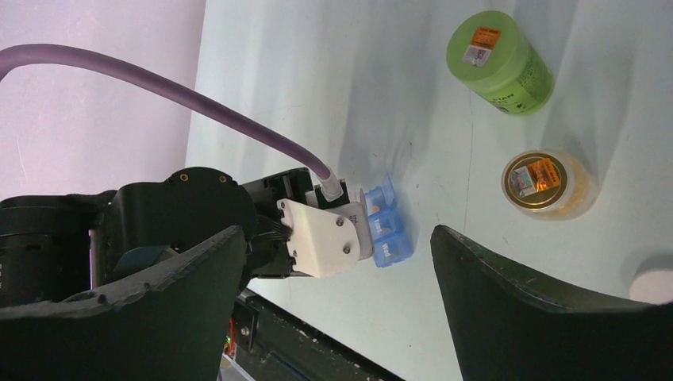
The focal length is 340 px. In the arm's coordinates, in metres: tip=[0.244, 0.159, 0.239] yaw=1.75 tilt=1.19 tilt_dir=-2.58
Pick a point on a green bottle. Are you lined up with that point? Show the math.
Green bottle: at (494, 61)
Where the gripper would land if lowered straight down: (508, 238)
Error right in the image ≈ 0.035 m (measured parallel to the ground, though from here the point appears left of the landing spot)
Error up in the image ≈ 0.115 m
Image right, in the arm's axes = (cos(yaw), sin(yaw)) = (cos(1.75), sin(1.75)) = (-0.178, 0.984)
Image up, in the arm's axes = (-sin(yaw), cos(yaw)) = (-0.984, -0.178)
Move = error right × image right + error up × image up = 0.035 × (-0.178, 0.984) + 0.115 × (-0.984, -0.178) = (-0.119, 0.014) m
Goal = tip + move = (0.244, 0.159) + (-0.119, 0.014) = (0.125, 0.173) m
Length of the move = √((-0.119)² + 0.014²) = 0.120 m
Lined up (within 0.02 m)? 0.120 ≥ 0.02, so no
